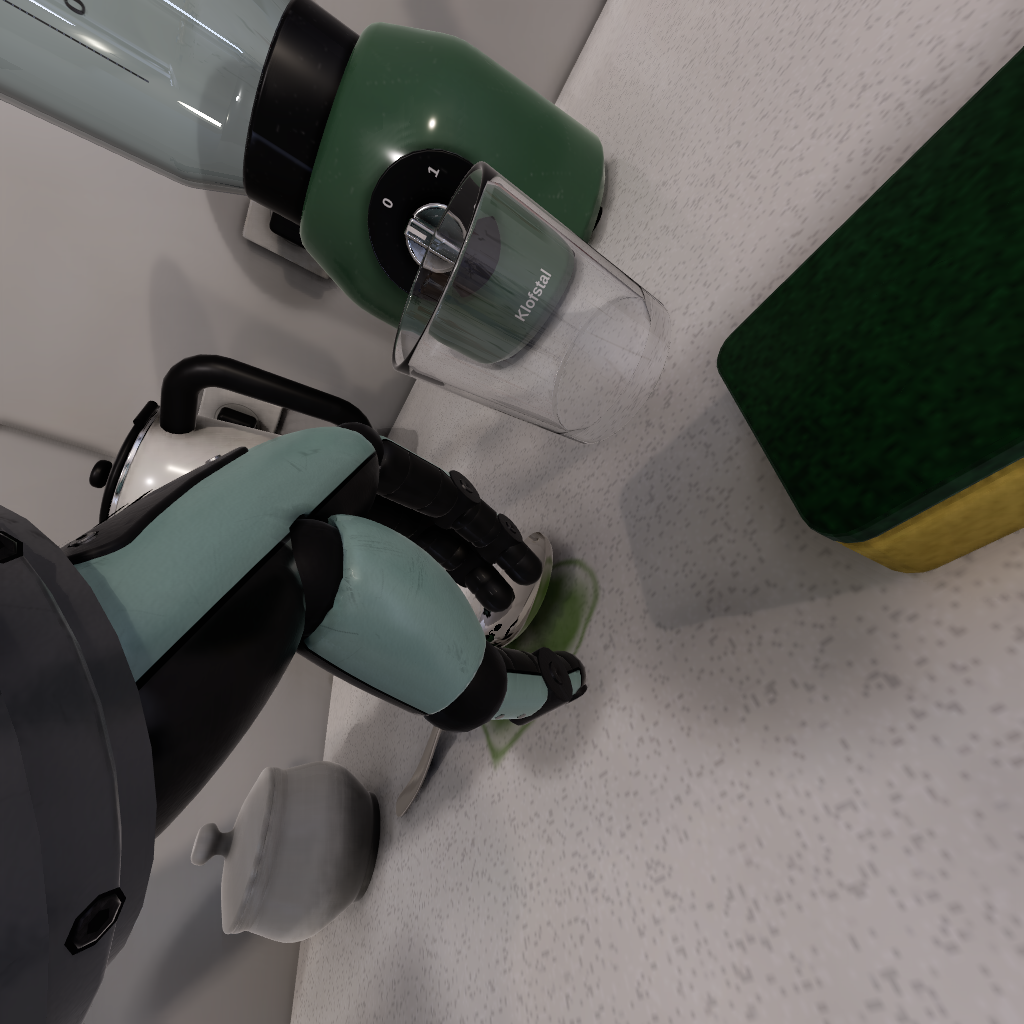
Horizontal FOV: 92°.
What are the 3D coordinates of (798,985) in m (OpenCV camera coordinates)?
(0.058, 0.096, 0.100)

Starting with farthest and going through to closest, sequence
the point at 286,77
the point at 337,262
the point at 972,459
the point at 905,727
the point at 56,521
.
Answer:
1. the point at 56,521
2. the point at 337,262
3. the point at 286,77
4. the point at 905,727
5. the point at 972,459

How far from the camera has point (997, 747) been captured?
0.086 m

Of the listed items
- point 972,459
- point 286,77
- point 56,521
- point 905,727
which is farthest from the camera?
point 56,521

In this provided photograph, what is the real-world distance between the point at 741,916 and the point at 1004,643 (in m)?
0.081

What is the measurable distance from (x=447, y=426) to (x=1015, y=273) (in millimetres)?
383

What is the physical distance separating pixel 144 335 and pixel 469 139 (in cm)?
47.0

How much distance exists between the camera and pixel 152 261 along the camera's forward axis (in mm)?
489

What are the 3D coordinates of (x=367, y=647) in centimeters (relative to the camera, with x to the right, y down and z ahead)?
(-2.2, 2.1, 7.7)

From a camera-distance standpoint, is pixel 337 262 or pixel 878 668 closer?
pixel 878 668

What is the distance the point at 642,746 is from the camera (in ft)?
0.496

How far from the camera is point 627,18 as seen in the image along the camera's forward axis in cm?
36.1

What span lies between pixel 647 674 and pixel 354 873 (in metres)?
0.228

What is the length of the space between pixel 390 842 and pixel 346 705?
0.177 meters

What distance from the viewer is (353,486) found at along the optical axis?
9.4 centimetres

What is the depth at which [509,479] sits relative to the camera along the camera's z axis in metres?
0.292

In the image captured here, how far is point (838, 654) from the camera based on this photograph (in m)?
0.113

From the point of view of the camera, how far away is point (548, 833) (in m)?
0.174

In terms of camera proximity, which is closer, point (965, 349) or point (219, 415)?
point (965, 349)

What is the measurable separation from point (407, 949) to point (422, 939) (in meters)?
0.016

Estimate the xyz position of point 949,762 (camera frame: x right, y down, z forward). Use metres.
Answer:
(0.081, 0.046, 0.091)

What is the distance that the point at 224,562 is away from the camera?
0.061 metres

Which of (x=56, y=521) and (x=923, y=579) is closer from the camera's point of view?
(x=923, y=579)
